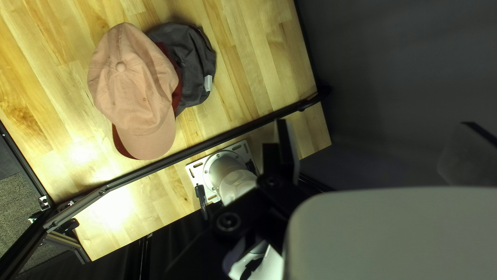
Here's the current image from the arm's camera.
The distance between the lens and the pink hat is 0.522 meters.
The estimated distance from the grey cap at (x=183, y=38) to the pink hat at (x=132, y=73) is 0.157 meters.
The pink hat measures 0.166 meters across.
